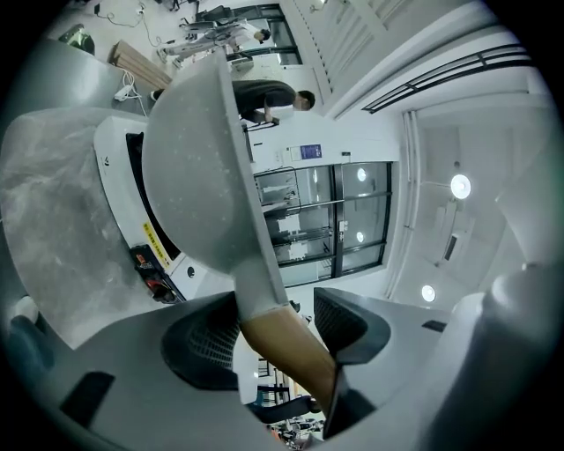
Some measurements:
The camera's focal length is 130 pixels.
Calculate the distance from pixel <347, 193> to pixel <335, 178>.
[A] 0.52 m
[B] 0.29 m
A
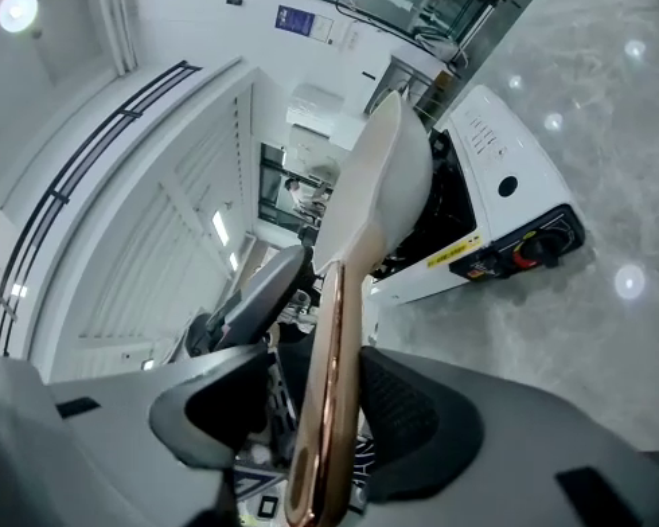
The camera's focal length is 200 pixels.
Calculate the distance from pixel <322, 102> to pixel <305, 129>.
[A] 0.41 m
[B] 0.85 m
A
